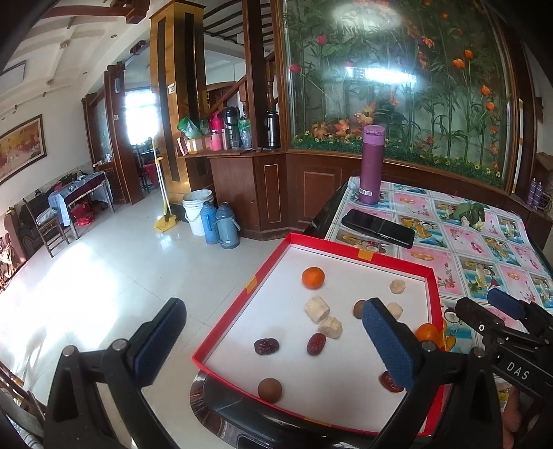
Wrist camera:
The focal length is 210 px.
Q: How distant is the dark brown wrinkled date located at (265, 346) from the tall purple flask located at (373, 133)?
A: 528 mm.
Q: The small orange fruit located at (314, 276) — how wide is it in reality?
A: 31 mm.
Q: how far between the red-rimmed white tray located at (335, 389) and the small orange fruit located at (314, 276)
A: 149 mm.
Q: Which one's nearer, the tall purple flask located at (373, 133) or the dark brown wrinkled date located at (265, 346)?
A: The dark brown wrinkled date.
